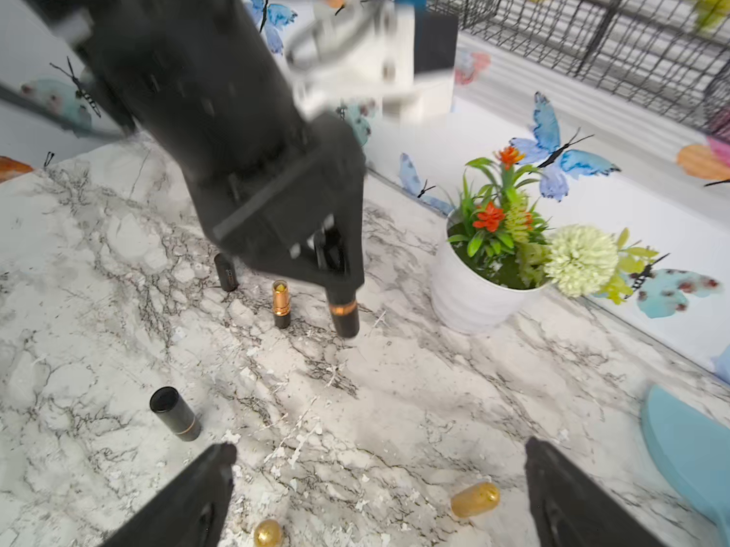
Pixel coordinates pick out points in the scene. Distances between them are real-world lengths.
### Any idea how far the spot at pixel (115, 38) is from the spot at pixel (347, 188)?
7.7 centimetres.

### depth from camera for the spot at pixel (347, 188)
12.9 centimetres.

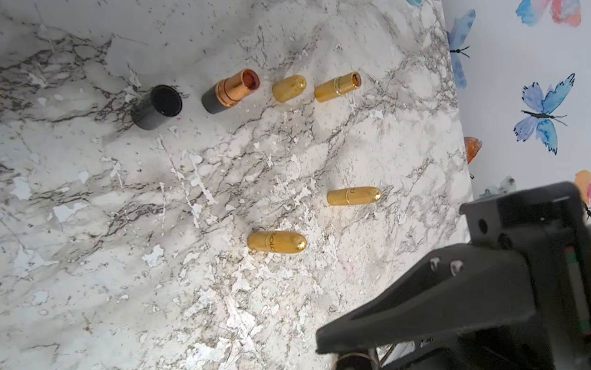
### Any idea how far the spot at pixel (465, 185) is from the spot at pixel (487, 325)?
64.5 centimetres.

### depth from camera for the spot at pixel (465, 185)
65.3 centimetres.

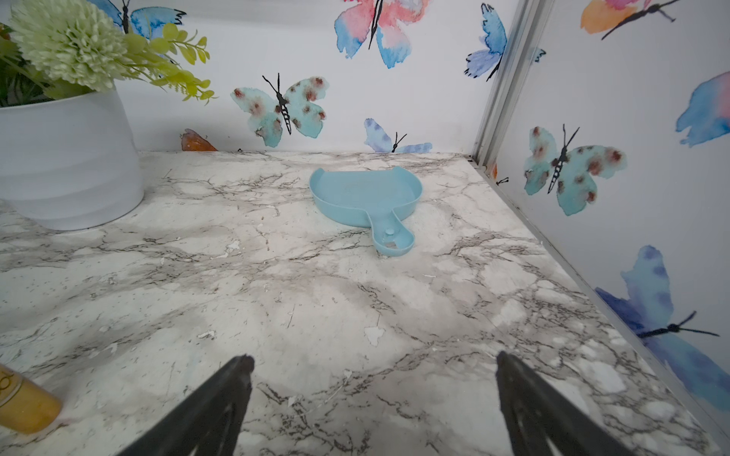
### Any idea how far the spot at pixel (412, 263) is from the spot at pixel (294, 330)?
12.6 centimetres.

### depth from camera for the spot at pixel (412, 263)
25.8 centimetres.

